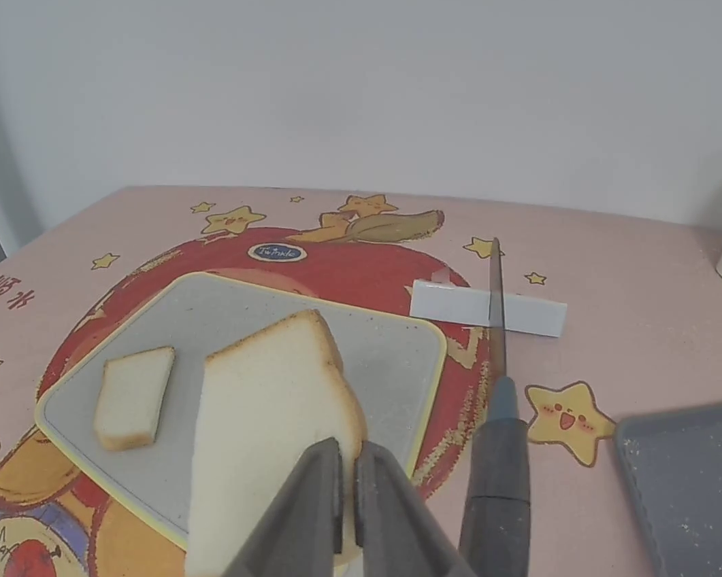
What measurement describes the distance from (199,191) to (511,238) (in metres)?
0.473

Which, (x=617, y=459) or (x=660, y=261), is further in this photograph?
(x=660, y=261)

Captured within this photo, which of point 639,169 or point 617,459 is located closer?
point 617,459

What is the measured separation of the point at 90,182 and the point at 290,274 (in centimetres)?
62.7

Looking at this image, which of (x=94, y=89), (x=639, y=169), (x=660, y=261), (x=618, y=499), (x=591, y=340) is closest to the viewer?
(x=618, y=499)

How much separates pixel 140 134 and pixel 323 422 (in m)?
0.650

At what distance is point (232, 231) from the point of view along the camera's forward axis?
1.347 feet

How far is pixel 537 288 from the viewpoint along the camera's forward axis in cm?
29.8

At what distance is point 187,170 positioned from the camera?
54.3 cm

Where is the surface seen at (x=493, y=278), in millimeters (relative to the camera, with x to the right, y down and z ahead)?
(119, -8, 308)

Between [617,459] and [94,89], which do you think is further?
[94,89]

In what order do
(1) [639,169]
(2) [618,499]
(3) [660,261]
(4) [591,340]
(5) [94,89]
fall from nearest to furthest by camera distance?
(2) [618,499] → (4) [591,340] → (3) [660,261] → (1) [639,169] → (5) [94,89]

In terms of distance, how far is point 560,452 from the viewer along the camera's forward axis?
17.7 cm

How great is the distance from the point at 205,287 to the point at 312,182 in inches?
10.00

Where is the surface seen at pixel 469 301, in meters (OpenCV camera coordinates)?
(0.080, 0.010, 0.257)

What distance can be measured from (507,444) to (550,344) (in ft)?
0.488

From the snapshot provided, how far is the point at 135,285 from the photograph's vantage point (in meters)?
0.326

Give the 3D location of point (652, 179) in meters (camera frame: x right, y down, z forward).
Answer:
(0.382, -0.136, 0.370)

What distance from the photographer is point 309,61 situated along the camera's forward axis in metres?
0.400

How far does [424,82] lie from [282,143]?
0.216 meters

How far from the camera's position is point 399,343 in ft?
0.821

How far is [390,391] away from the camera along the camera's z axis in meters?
0.216

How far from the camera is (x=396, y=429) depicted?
0.641 feet
